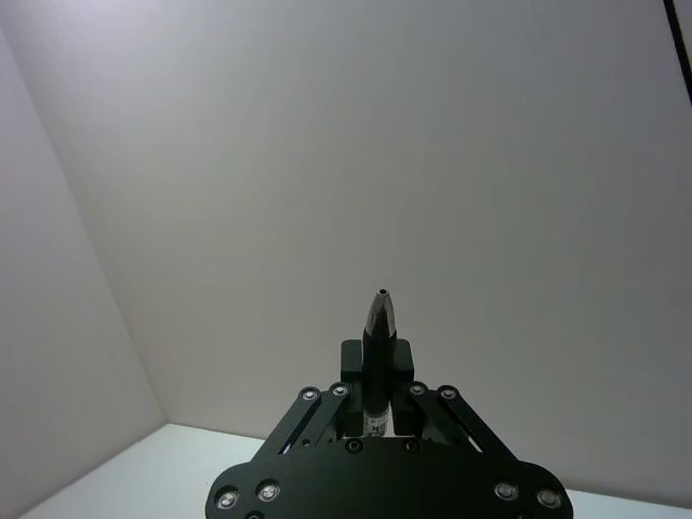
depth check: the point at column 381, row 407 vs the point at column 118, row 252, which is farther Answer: point at column 118, row 252
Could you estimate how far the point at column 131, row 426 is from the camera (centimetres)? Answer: 87
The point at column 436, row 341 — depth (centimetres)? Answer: 43
